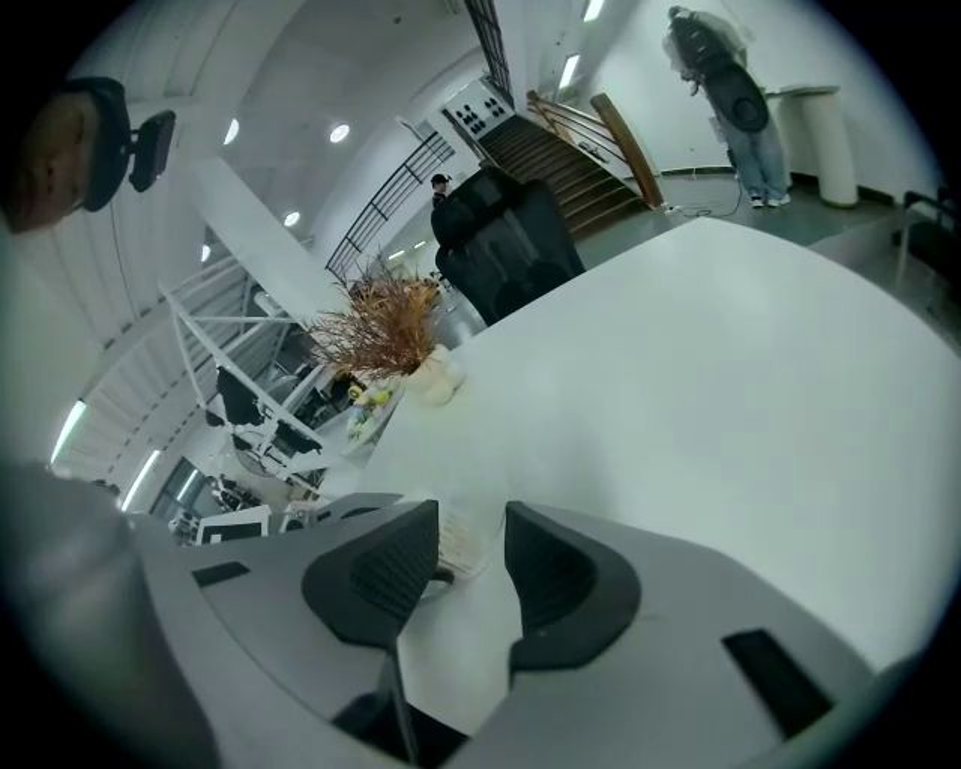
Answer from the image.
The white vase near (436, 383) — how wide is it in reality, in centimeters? 8.3
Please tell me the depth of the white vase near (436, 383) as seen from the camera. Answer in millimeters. 378
